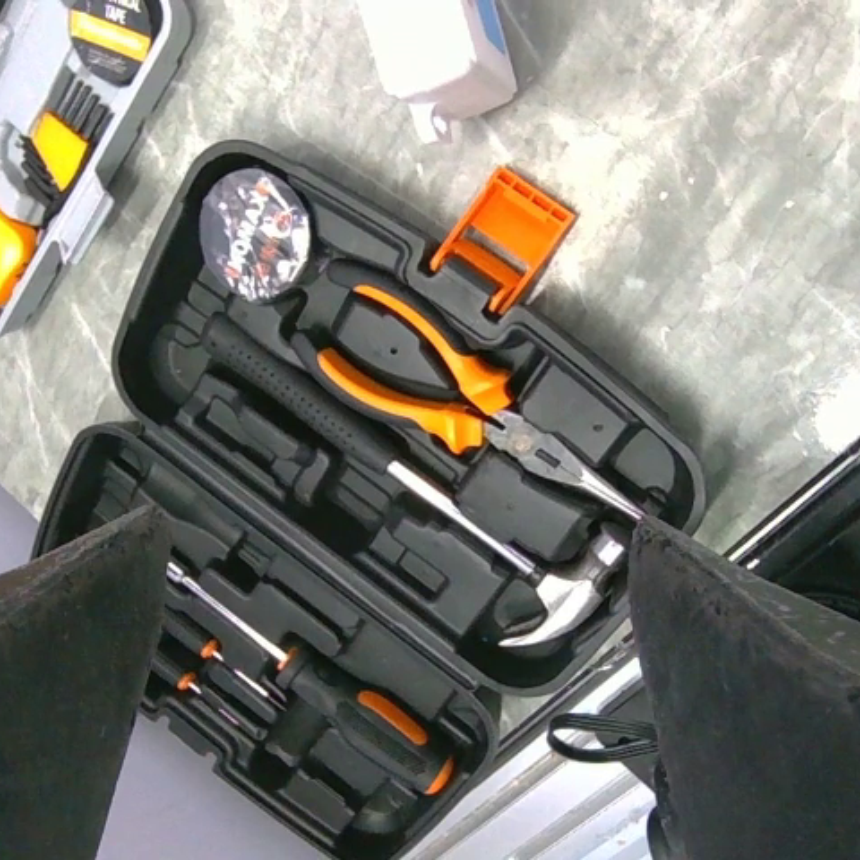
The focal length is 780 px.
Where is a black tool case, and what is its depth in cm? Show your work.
Pixel: (323, 554)
Endpoints: (115, 347), (561, 682)
Apparent size = sqrt((561 - 115)^2 + (682 - 347)^2) = 558 px
Physical size: about 25.2 cm
Depth = focal length * physical size / apparent size = 780 * 25.2 / 558 = 35.2 cm
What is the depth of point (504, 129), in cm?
30.5
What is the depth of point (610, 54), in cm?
28.5
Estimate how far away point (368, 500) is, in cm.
36.8
